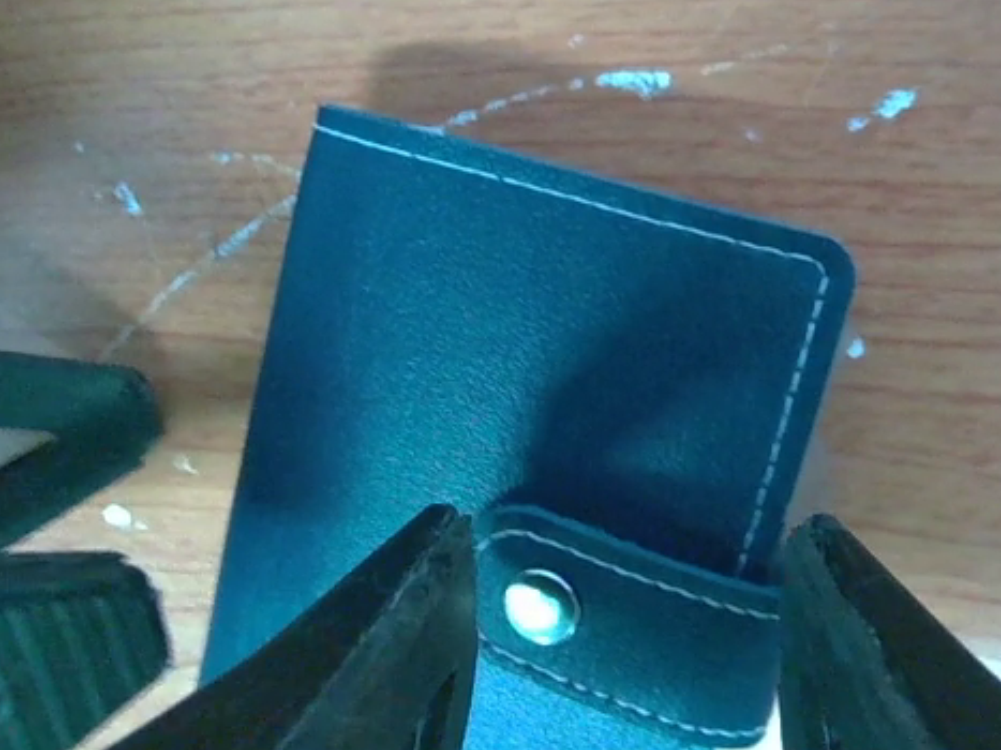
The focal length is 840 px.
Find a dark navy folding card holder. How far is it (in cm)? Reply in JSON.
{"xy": [575, 358], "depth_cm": 10.4}
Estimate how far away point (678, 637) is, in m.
0.098
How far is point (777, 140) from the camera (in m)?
0.113
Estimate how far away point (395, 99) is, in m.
0.127
